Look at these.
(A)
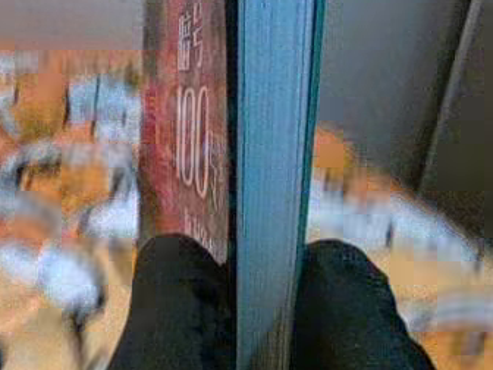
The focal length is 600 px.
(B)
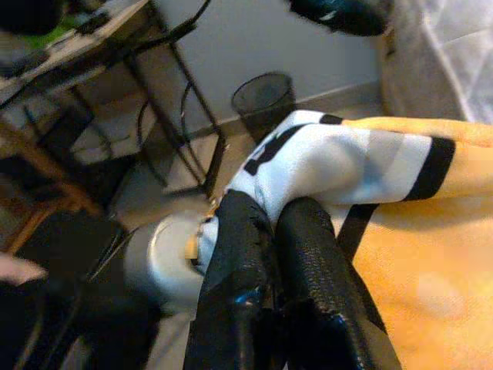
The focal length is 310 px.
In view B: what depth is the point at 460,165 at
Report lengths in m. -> 0.091 meters
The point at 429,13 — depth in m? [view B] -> 0.556 meters
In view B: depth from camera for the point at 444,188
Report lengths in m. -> 0.093 meters
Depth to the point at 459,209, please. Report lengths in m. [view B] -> 0.096 meters
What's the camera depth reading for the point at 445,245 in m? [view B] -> 0.098 meters
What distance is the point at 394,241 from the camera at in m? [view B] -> 0.095 meters
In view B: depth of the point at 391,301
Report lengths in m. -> 0.088 meters
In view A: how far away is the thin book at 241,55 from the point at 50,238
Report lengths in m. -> 0.451 meters
